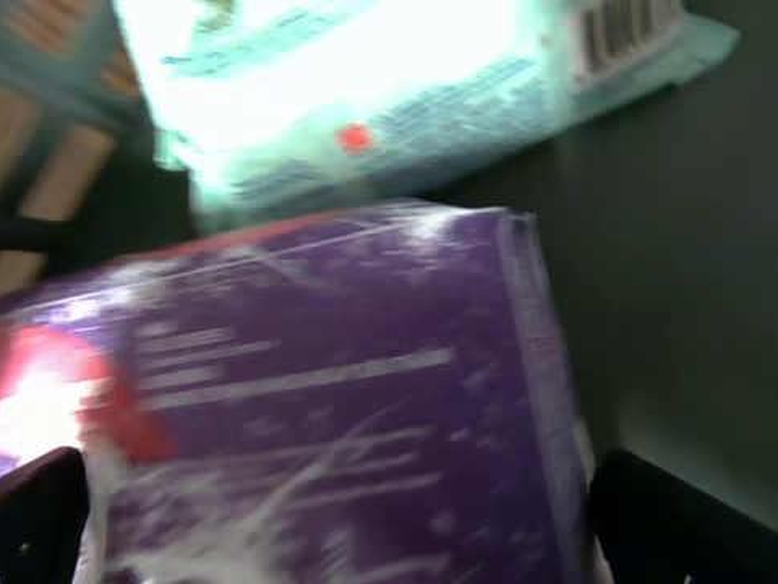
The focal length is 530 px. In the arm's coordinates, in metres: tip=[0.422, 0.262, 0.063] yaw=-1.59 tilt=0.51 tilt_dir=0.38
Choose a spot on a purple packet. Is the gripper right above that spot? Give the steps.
Purple packet: pixel (336, 349)
Spot straight below the gripper: (333, 479)
Error right in the picture ~ 0.003 m
Error up in the picture ~ 0.024 m
Picture right, in the arm's axes = (cos(yaw), sin(yaw)) = (cos(-1.59), sin(-1.59)) = (-0.019, -1.000)
Picture up, in the arm's axes = (-sin(yaw), cos(yaw)) = (1.000, -0.019)
Move = error right * picture right + error up * picture up = 0.003 * (-0.019, -1.000) + 0.024 * (1.000, -0.019) = (0.024, -0.003) m
New position = tip + move = (0.422, 0.262) + (0.024, -0.003) = (0.446, 0.259) m
Distance to move = sqrt(0.024**2 + (-0.003)**2) = 0.024 m
Lined up (within 0.02 m)? 0.024 >= 0.02, so no
